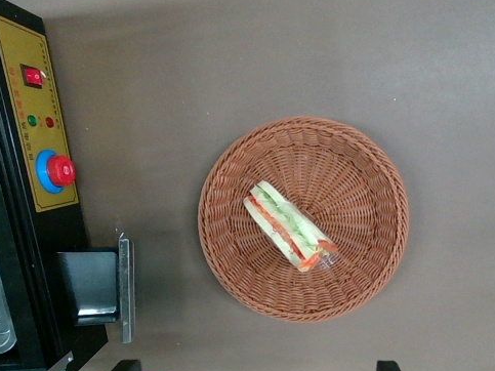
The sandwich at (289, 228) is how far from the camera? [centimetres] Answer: 51.3 cm from the camera.
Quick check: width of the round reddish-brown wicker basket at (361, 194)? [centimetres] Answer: 29.3 cm wide.
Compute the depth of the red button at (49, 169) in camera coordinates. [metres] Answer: Estimated at 0.514 m.
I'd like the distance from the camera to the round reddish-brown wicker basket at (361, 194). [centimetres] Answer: It's about 58.1 cm away.
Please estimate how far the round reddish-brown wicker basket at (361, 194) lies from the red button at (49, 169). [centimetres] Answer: Just about 42.2 cm.
